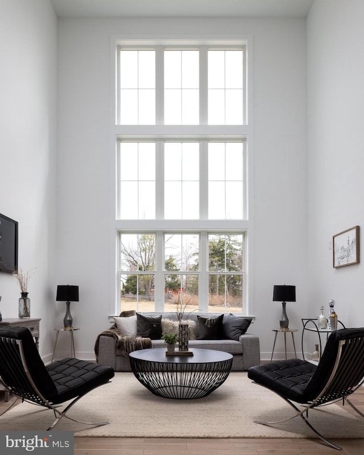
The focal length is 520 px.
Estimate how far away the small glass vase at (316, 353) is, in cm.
749.2
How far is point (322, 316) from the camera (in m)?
6.641
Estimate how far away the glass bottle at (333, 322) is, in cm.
638.5
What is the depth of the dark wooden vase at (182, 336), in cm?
608.2
